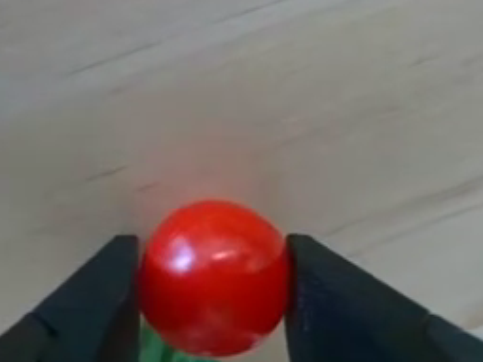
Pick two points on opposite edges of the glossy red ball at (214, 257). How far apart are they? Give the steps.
Real size ~ 2.4 cm
Endpoints: (214, 201), (214, 355)
Size in the image = 355 - 201 = 154 px
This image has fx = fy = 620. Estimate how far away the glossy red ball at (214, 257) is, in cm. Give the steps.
Depth = focal length * real size / size in the image = 620 * 2.4 / 154 = 9.7 cm
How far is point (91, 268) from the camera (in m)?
0.090
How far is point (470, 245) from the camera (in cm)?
13.1
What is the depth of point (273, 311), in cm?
9.8
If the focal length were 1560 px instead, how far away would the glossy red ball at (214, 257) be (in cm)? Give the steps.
Depth = focal length * real size / size in the image = 1560 * 2.4 / 154 = 24.3 cm
